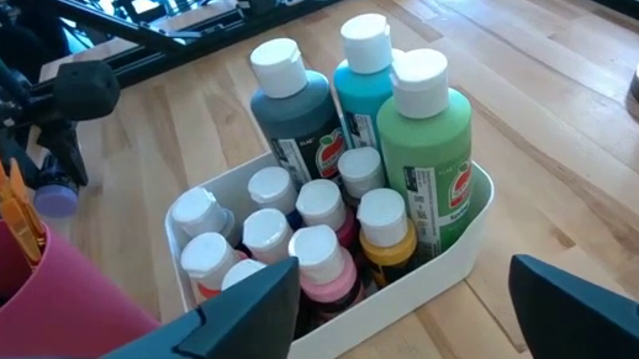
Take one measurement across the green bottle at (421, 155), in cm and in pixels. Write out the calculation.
Real size ~ 4.6 cm
Edges: (384, 155), (470, 155)
Apparent size = 470 - 384 = 86 px
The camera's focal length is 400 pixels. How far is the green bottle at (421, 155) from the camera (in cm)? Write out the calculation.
Depth = focal length * real size / apparent size = 400 * 4.6 / 86 = 21.4 cm
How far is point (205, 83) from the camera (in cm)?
54.0
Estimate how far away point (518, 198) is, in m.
0.337
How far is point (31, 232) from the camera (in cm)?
21.5
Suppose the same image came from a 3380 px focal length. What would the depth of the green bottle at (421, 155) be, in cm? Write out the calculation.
Depth = focal length * real size / apparent size = 3380 * 4.6 / 86 = 180.8 cm
